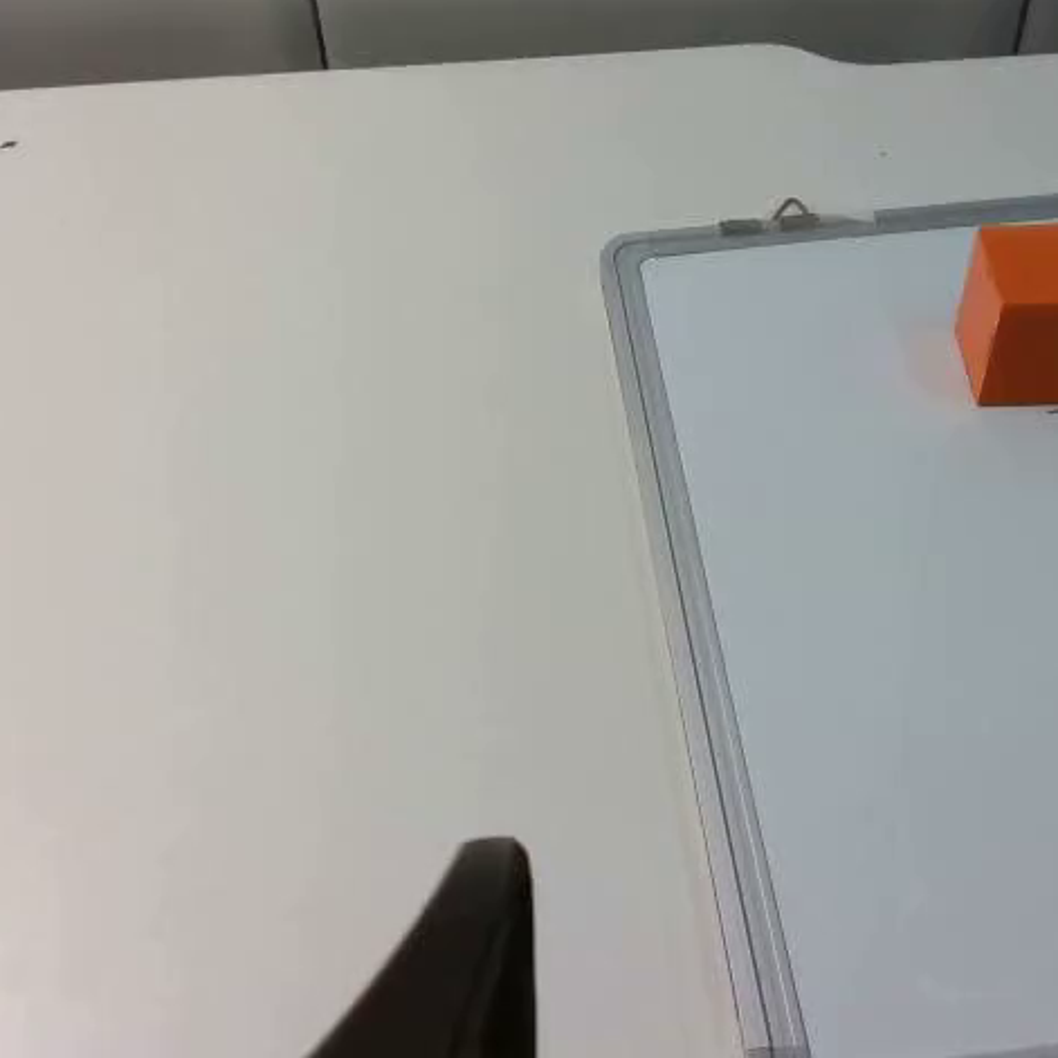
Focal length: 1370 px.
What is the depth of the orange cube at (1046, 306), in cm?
51.6
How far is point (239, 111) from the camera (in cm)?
71.4
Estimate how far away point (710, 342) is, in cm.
57.8
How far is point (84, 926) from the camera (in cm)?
41.3
